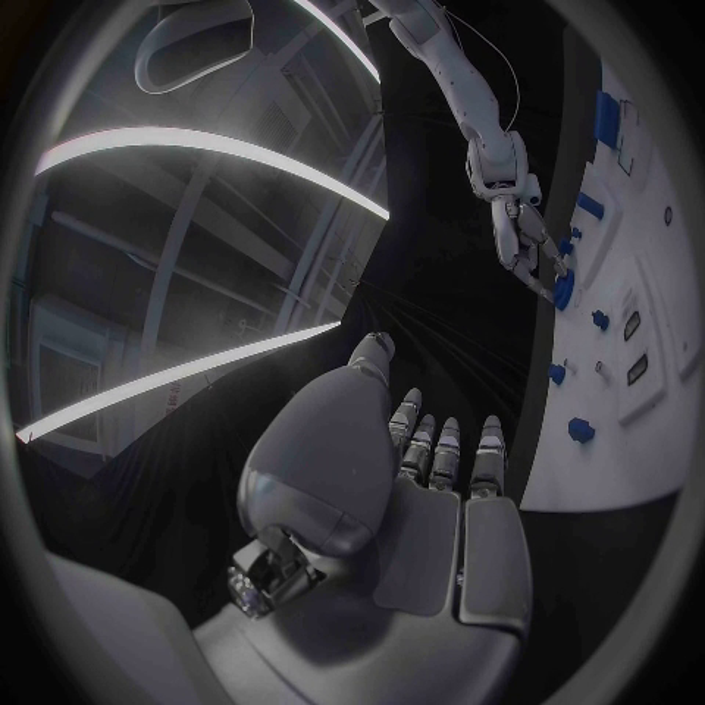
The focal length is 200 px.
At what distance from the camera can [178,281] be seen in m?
1.580

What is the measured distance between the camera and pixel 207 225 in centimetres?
157.2
